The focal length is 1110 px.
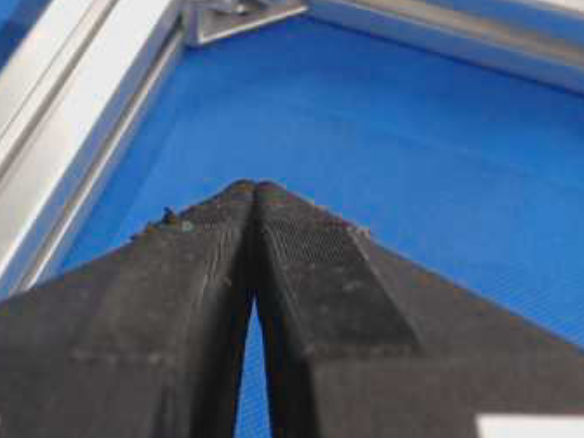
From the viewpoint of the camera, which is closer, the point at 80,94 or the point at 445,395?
the point at 445,395

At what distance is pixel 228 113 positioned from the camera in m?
0.308

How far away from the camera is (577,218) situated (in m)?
0.296

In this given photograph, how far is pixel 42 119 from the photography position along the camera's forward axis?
281 millimetres

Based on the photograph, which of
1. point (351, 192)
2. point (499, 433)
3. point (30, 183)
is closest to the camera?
point (499, 433)

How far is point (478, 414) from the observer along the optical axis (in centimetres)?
7.1

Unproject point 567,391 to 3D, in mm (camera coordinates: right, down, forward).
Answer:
(18, 11, 73)

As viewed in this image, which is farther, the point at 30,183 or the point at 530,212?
the point at 530,212

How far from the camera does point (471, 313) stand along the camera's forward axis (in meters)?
0.088

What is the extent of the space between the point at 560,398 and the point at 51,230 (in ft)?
0.689

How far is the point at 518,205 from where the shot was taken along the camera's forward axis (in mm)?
296

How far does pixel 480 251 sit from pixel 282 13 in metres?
0.097

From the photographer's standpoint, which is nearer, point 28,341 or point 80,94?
point 28,341

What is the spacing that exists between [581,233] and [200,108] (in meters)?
0.108

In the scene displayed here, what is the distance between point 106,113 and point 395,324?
7.95 inches

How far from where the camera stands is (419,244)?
286 millimetres

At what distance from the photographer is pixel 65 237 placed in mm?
270

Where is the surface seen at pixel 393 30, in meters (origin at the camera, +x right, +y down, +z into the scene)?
(0.030, -0.056, 0.328)

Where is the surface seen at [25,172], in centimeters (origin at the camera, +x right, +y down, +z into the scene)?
(-6.3, -1.1, 26.0)

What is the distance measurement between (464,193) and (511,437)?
231mm

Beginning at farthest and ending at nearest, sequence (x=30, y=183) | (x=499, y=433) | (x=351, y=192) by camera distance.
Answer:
(x=351, y=192) → (x=30, y=183) → (x=499, y=433)

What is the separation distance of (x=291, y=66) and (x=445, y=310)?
0.782ft

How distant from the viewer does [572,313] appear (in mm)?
277
